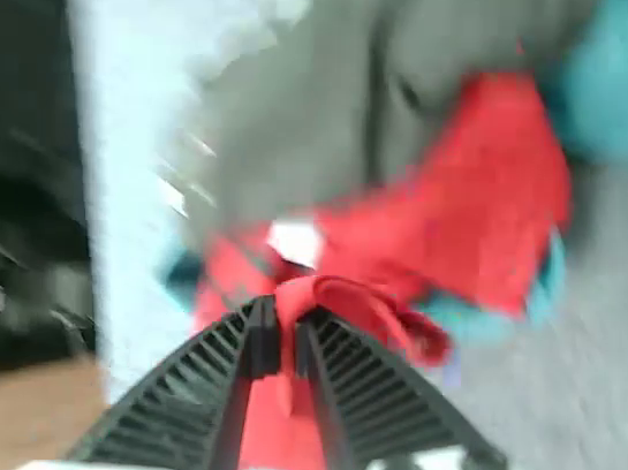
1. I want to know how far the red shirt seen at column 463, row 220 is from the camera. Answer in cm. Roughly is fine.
It's about 18 centimeters away.
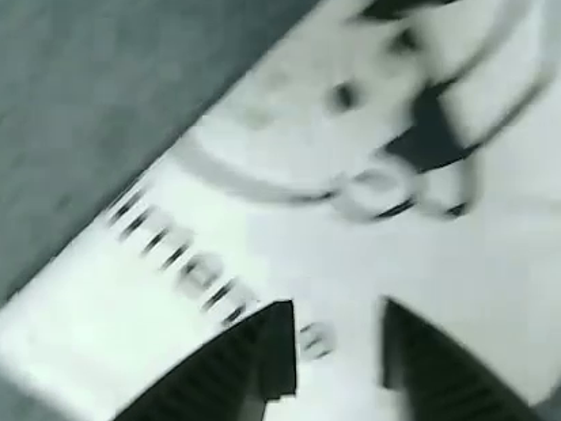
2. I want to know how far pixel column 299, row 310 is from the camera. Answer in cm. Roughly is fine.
It's about 22 centimeters away.
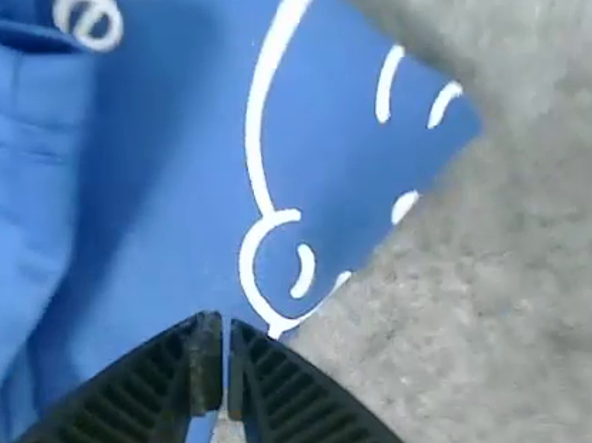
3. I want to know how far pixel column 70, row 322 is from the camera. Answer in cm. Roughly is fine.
It's about 18 centimeters away.
